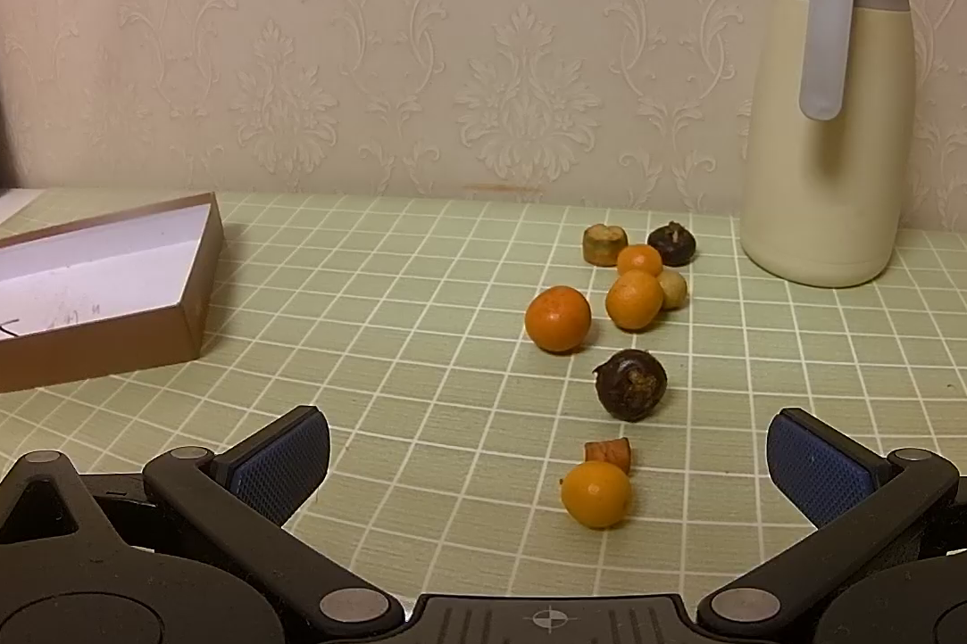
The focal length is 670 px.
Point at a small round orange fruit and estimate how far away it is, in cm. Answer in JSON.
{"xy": [558, 318], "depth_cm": 41.4}
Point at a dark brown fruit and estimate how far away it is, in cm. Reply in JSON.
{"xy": [632, 383], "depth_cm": 35.7}
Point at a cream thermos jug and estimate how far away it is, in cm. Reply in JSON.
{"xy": [830, 112], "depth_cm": 38.0}
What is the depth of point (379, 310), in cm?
47.6
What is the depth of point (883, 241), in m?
0.47
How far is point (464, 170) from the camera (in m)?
0.65
